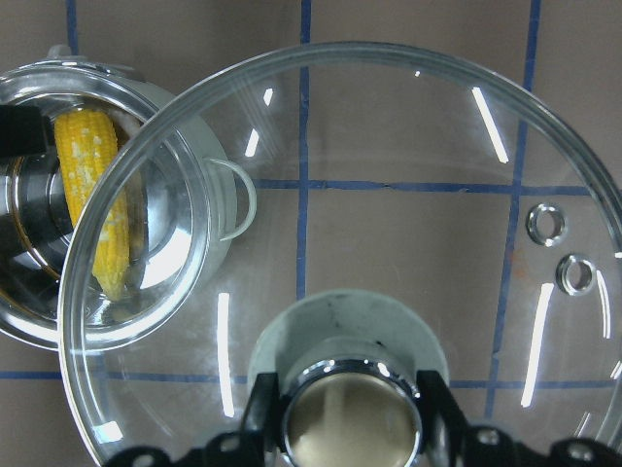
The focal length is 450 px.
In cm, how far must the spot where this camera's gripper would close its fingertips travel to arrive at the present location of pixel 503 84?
12.8

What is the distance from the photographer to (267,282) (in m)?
0.521

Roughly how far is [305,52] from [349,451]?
5.50 inches

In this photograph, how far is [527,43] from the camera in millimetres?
471

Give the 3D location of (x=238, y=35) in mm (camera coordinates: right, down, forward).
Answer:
(-77, -205, 469)

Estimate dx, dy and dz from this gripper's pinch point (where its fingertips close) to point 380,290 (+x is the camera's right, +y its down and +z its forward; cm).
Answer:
(6.6, 0.8, 36.4)

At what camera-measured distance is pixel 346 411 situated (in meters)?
0.130

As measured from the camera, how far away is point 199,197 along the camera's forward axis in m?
0.350

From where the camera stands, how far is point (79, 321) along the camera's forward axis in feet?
0.639

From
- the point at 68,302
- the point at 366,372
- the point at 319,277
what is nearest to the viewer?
the point at 366,372

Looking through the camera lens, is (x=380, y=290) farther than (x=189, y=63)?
Yes

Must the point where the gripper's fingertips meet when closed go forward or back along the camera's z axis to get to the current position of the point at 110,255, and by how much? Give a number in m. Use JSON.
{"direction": "forward", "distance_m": 0.216}

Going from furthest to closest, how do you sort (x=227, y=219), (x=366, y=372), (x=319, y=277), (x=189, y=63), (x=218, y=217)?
(x=319, y=277), (x=189, y=63), (x=227, y=219), (x=218, y=217), (x=366, y=372)

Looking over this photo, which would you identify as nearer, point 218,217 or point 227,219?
point 218,217

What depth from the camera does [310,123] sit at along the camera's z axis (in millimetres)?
486

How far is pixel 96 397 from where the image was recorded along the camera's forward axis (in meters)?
0.202

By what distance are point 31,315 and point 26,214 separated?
11.1cm

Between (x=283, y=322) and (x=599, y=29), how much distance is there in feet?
1.649

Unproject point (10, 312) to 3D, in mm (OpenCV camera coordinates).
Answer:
(-271, 71, 402)

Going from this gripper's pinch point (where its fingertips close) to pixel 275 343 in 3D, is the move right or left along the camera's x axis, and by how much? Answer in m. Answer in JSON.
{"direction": "left", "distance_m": 0.024}

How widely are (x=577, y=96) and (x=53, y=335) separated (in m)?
0.575

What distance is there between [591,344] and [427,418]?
50.0 cm

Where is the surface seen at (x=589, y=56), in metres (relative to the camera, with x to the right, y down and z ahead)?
(0.291, -0.186, 0.473)

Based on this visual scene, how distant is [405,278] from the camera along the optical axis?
1.711 feet

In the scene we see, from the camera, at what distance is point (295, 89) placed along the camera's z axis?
1.569 feet

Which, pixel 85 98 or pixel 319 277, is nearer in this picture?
pixel 85 98
